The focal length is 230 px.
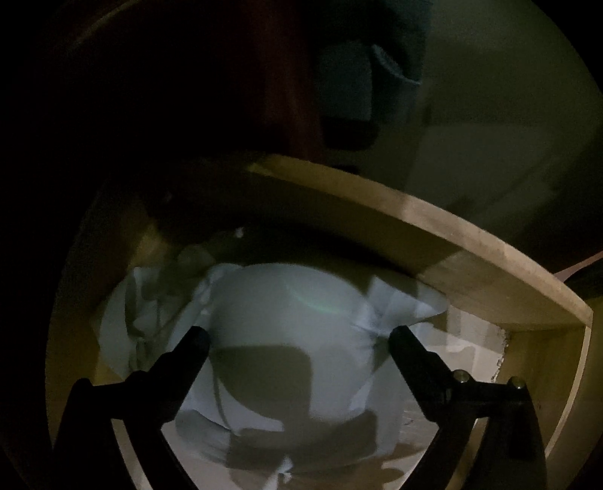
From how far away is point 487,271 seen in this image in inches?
2.64

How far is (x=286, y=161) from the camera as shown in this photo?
0.271 ft

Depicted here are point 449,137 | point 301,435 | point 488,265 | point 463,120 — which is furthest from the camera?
point 449,137

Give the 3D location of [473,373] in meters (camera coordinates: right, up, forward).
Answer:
(0.113, -0.073, 0.102)

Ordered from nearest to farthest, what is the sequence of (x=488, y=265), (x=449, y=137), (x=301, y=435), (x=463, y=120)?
(x=488, y=265), (x=301, y=435), (x=463, y=120), (x=449, y=137)

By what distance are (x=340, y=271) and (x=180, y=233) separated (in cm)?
12.4

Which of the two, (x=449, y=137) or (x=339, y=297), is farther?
(x=449, y=137)

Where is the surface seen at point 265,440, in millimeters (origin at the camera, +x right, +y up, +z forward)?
(-16, -89, 88)

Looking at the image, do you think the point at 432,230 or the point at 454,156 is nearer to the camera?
the point at 432,230

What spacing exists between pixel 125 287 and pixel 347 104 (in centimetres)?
18.6

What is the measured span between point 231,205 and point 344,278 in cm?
7.9

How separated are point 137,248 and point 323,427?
0.599 ft

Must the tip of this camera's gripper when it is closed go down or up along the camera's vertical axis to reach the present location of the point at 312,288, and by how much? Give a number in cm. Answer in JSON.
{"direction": "up", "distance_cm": 2.1}

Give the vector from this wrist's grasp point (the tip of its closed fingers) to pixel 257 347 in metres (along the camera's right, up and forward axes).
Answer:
(-0.018, -0.006, -0.031)

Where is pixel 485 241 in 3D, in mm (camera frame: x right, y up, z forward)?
(66, 6, 62)

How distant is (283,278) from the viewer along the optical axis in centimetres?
10.9

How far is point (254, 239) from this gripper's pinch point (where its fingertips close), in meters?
0.053

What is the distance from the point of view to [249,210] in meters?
0.128

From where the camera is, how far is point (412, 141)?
166 millimetres

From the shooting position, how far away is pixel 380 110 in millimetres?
98

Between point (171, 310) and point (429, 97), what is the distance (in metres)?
0.231

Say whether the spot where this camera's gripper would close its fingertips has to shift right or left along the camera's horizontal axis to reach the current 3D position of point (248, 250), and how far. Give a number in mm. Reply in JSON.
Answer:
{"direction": "left", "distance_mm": 28}

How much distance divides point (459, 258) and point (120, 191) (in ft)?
0.647

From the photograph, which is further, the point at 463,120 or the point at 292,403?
the point at 463,120

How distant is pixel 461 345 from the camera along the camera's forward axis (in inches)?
4.33

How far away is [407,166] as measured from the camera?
0.643 feet

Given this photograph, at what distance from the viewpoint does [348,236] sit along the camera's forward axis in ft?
0.337
